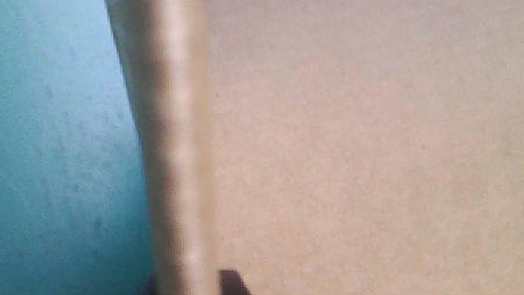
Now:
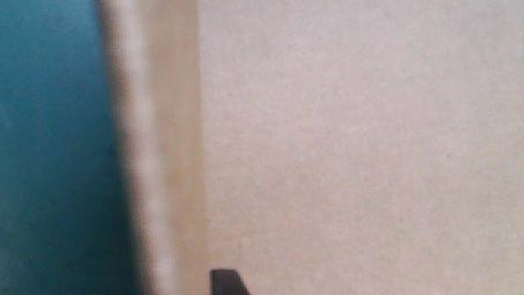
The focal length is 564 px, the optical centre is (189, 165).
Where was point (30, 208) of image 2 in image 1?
[46, 261]
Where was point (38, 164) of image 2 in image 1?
[49, 232]
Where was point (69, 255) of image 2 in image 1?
[72, 290]
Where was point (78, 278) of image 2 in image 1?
out of view
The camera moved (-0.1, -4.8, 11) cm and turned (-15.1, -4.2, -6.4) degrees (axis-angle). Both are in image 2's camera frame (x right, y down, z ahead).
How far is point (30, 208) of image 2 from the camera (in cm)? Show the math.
Same point in image 1: (46, 261)
Lens distortion: small
With the camera's turn undone = (46, 261) rotated by (15.1, 4.2, 6.4) degrees = (89, 97)
Shift in y = 97 - 208 = -111 px
Pixels from centre = 97 - 165 = -68 px
Depth = (focal length * move down - pixels from centre * move ahead) / shift = (564 * (-4.8) - (-68) * 11) / (-111) = (-2707.2 - (-748)) / (-111) = -1959.2 / (-111) = 17.7 cm
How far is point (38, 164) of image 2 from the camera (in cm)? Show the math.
Same point in image 1: (49, 232)
Lens distortion: small
With the camera's turn undone = (49, 232) rotated by (15.1, 4.2, 6.4) degrees = (93, 69)
Shift in y = 69 - 164 = -95 px
Pixels from centre = 69 - 165 = -96 px
Depth = (focal length * move down - pixels from centre * move ahead) / shift = (564 * (-4.8) - (-96) * 11) / (-95) = (-2707.2 - (-1056)) / (-95) = -1651.2 / (-95) = 17.4 cm
